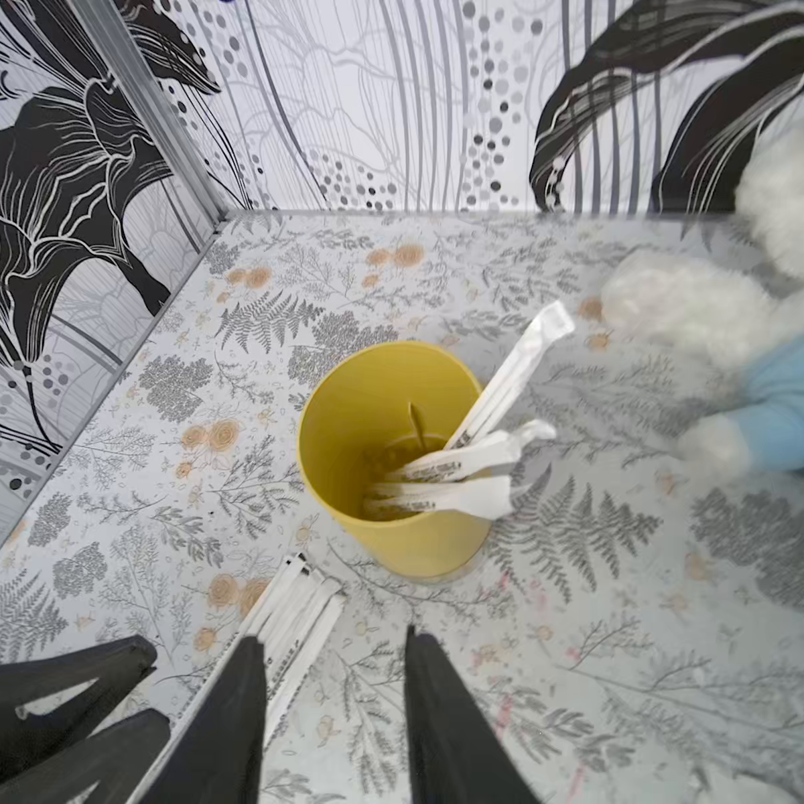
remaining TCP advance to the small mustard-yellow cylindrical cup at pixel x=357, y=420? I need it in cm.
Around 22.8 centimeters forward.

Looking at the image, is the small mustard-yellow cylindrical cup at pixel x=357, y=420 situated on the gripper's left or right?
Right, as far as I can tell.

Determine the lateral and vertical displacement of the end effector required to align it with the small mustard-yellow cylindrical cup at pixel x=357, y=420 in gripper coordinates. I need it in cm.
It's 1.4 centimeters right and 7.1 centimeters down in the gripper's frame.

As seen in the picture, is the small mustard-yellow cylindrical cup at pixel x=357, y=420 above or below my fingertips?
In the picture, the small mustard-yellow cylindrical cup at pixel x=357, y=420 is above the fingertips.

